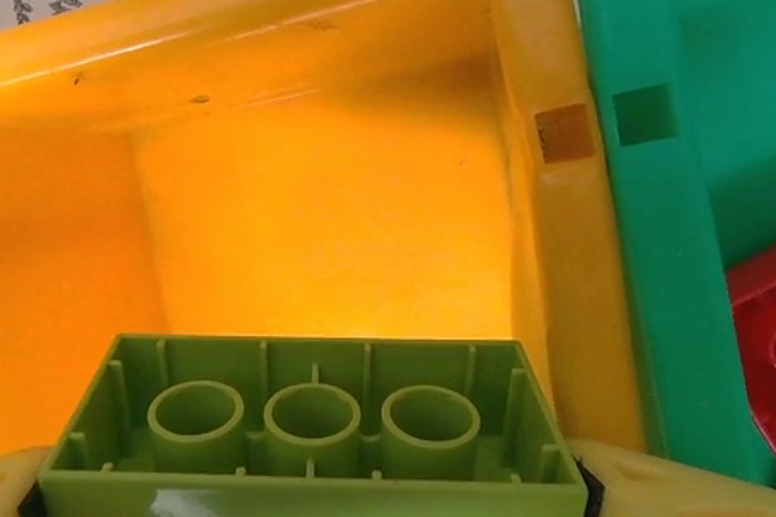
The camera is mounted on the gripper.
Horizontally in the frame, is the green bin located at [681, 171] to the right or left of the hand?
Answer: Right
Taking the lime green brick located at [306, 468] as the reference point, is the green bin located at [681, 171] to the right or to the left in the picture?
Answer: Right
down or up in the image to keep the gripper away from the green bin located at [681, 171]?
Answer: Down
